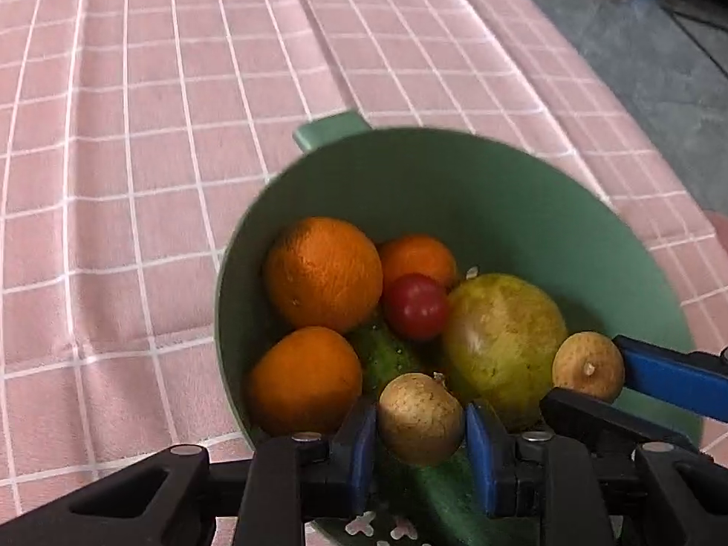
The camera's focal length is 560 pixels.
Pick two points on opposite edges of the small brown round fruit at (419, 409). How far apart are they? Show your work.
True span ≈ 2.5 cm
Edges: (415, 373), (426, 466)
Span in the image = √((426 − 415)² + (466 − 373)²) = 94 px
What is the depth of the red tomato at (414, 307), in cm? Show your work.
True span ≈ 2.7 cm
Edges: (406, 340), (423, 274)
Span in the image = √((423 − 406)² + (340 − 274)²) = 68 px
Distance = focal length × true span ÷ span in the image = 560 × 2.7 ÷ 68 = 22.2 cm
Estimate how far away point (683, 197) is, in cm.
42.8
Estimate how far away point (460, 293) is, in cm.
23.4
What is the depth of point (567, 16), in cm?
151.2
